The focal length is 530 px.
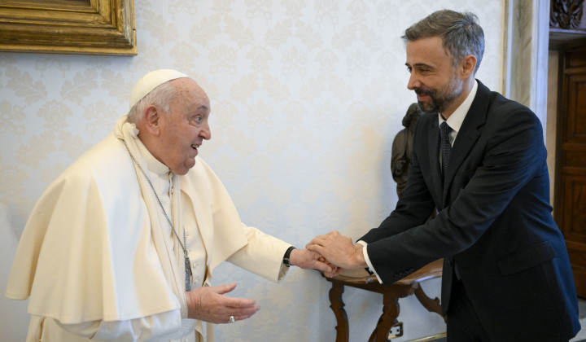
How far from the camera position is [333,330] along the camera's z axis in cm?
360

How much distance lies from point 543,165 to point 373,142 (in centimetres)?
158

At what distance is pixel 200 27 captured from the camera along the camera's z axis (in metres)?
3.01

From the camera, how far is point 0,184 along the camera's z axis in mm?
2689

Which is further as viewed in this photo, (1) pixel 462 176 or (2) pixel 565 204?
(2) pixel 565 204

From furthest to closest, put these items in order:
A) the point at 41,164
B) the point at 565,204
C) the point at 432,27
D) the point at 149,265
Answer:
the point at 565,204
the point at 41,164
the point at 432,27
the point at 149,265

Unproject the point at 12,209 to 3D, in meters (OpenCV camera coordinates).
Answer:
(-1.44, 0.20, 2.71)

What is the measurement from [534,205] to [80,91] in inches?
89.2

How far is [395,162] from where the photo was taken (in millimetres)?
3457

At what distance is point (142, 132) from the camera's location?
1.99 meters

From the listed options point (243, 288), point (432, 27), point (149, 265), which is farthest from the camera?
point (243, 288)

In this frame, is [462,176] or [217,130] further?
[217,130]

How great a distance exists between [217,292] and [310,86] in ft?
5.71

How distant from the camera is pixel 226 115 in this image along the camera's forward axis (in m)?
3.12

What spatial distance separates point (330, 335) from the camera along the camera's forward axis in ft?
11.8

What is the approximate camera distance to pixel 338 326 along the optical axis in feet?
11.3

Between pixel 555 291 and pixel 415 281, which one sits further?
pixel 415 281

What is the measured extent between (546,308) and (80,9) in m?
2.50

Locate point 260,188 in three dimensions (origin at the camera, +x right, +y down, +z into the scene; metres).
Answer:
(-0.20, 0.11, 3.27)

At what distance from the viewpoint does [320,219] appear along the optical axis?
3469 millimetres

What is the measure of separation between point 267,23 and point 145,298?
196cm

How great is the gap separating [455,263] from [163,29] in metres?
1.96

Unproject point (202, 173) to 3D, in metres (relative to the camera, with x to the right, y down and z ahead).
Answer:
(-0.39, 0.01, 2.27)
